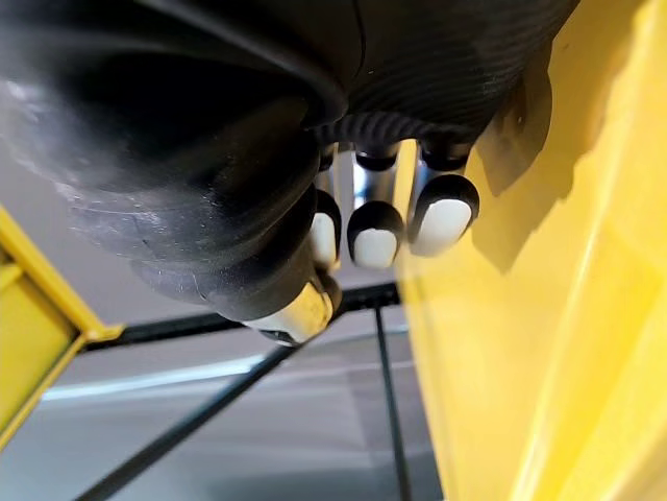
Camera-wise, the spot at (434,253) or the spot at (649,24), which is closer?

The spot at (649,24)

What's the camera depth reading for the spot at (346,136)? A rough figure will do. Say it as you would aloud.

Eight centimetres

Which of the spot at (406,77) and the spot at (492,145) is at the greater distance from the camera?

The spot at (492,145)

